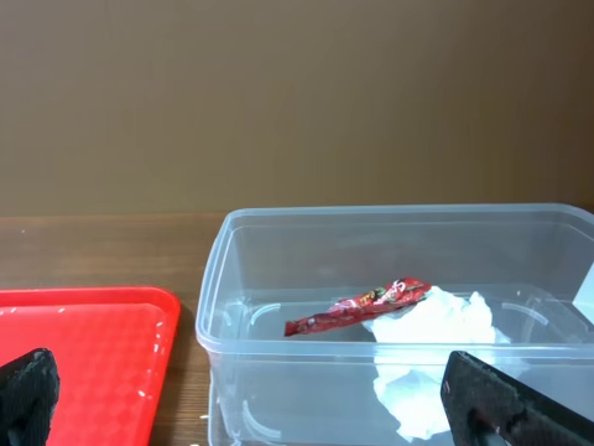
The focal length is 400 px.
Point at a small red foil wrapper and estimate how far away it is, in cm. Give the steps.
Pixel: (381, 301)
Edges: (284, 334), (429, 284)
Apparent size = sqrt((429 - 284)^2 + (334 - 284)^2) = 153 px
Actual size: about 13.7 cm
Distance = focal length * actual size / apparent size = 400 * 13.7 / 153 = 35.8 cm
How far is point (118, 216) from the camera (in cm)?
63.6
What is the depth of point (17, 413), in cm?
7.9
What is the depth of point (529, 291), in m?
0.403
